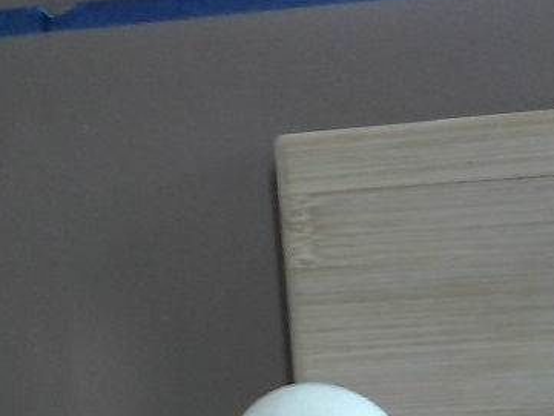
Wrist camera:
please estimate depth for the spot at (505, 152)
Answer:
Depth: 218 mm.
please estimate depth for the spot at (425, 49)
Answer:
Depth: 235 mm.
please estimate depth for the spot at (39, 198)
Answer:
Depth: 245 mm.
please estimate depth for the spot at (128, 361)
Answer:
Depth: 242 mm.
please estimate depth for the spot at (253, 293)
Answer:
Depth: 238 mm.
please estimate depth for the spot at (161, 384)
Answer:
Depth: 241 mm.
